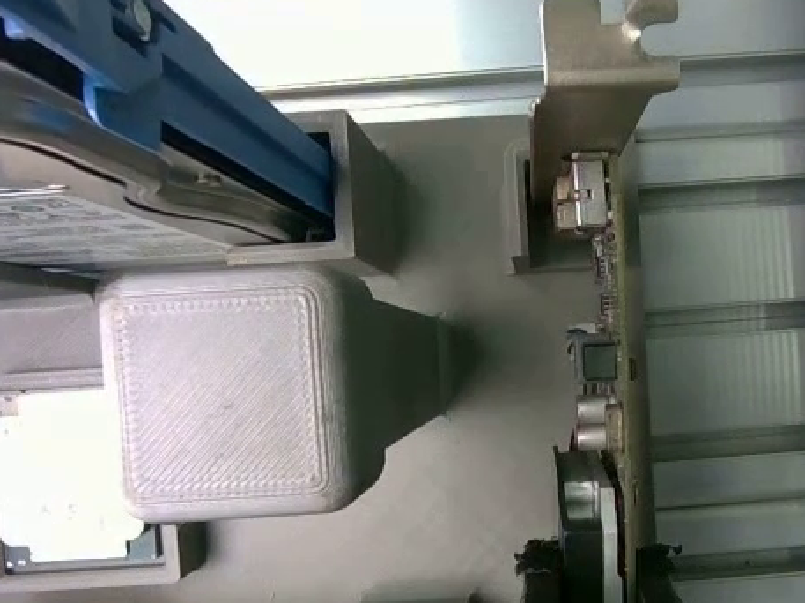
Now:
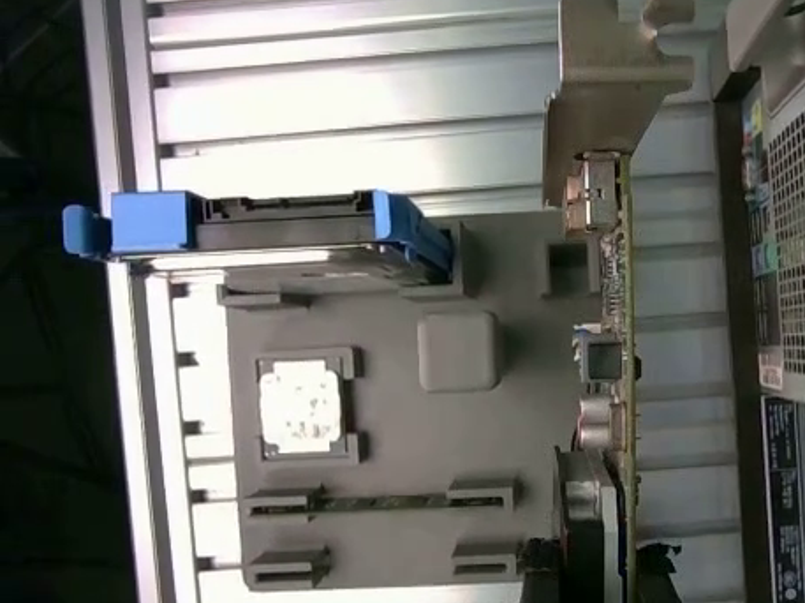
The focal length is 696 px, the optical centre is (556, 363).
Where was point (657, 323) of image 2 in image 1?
[719, 319]
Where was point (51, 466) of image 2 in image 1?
out of view
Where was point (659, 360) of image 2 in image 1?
[727, 385]
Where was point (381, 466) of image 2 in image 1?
[230, 575]
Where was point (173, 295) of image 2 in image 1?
out of view
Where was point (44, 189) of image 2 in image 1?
out of view
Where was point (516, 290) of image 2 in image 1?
[473, 260]
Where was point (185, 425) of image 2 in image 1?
out of view
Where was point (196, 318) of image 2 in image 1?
out of view
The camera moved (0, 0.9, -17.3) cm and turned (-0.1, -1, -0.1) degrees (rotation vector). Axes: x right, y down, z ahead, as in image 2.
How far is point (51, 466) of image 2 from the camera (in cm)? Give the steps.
Same point in image 1: out of view, so can't triangulate
Depth ≈ 121.9 cm
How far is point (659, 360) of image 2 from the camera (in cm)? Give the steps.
Same point in image 1: (727, 385)
Lens distortion: small
Corrected for the turn = (727, 385) rotated by (0.1, 1, 0.1) degrees = (740, 384)
Parallax in x = 740 - 659 = 81 px
Pixels from centre = 740 - 556 = 184 px
Depth = (focal length × move right - pixels from centre × move ahead) / parallax = (696 × 0 - 184 × (-17.3)) / 81 = (0 - (-3183.2)) / 81 = 3183.2 / 81 = 39.3 cm
